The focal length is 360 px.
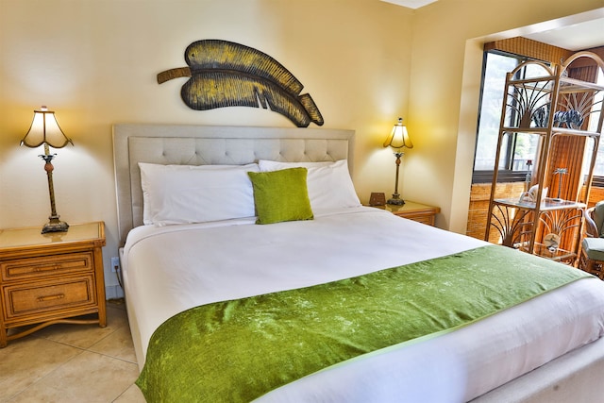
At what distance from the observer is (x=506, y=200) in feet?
10.6

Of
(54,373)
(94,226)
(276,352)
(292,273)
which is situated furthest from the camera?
(94,226)

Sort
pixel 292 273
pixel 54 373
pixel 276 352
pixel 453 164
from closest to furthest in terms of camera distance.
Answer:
pixel 276 352 < pixel 292 273 < pixel 54 373 < pixel 453 164

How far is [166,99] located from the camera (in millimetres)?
2756

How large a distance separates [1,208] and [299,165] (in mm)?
2116

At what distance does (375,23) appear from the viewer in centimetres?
353

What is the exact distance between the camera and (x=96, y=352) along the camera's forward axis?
218 cm

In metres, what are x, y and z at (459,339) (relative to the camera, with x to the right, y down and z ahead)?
(0.53, 0.46, 1.21)

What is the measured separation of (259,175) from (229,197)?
0.27 meters

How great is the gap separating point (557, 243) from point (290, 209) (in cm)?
244

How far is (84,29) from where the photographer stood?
2447 millimetres

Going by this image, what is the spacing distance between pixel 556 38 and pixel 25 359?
5129 millimetres

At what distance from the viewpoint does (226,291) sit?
4.75ft

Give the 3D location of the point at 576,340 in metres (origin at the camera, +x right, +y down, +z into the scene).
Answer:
(1.13, 0.57, 1.49)

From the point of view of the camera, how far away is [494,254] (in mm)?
1952

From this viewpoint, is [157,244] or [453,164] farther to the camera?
[453,164]

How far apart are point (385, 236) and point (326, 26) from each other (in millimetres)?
2106

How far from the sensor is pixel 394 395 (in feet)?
3.37

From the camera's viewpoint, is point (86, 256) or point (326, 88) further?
point (326, 88)

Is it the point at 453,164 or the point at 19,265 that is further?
the point at 453,164

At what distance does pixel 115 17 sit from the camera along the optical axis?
252cm

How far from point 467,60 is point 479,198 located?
136 centimetres

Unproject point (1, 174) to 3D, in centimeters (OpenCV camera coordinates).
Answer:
(-197, -18, 237)
